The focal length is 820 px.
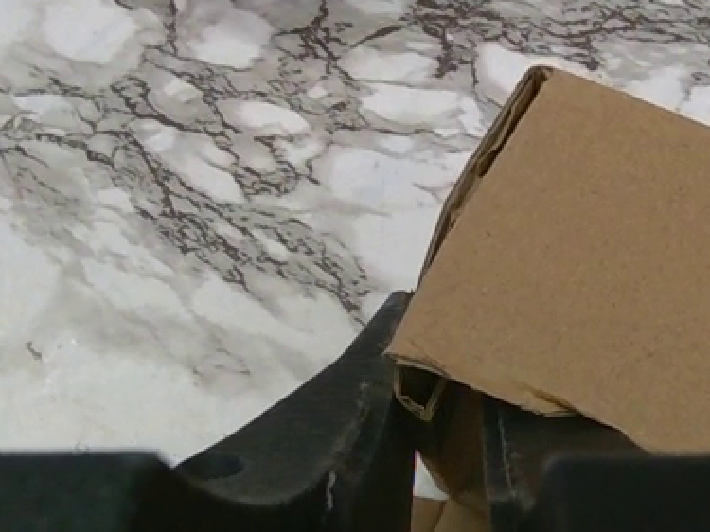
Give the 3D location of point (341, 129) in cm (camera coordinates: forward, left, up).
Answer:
(22.3, 0.3, 3.7)

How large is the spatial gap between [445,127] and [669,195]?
0.394 feet

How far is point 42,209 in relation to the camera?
22.9cm

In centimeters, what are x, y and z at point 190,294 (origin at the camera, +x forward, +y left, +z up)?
(21.1, 3.9, -0.6)

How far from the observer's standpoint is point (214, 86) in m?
0.24

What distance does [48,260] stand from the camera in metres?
0.22

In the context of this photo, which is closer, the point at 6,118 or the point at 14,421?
the point at 14,421

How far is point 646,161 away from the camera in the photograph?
4.12 inches

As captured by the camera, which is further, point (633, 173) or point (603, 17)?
point (603, 17)

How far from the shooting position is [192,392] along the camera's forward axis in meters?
0.20

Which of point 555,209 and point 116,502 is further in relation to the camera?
point 555,209

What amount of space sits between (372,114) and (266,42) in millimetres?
42

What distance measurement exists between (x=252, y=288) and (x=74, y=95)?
8.3 cm

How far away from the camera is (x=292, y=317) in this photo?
203 millimetres

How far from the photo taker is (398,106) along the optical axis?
0.22m

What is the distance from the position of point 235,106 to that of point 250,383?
0.259 feet

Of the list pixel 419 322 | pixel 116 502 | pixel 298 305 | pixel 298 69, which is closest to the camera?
pixel 116 502

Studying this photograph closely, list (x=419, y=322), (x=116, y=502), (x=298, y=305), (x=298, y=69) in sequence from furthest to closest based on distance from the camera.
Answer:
(x=298, y=69), (x=298, y=305), (x=419, y=322), (x=116, y=502)

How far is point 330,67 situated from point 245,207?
4.8 centimetres

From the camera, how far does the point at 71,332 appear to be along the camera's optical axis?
21.3 cm

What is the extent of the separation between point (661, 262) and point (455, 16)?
0.15 meters

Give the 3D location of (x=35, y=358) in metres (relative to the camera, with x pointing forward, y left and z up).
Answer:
(0.211, 0.075, -0.021)

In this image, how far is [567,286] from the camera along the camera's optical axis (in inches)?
3.87
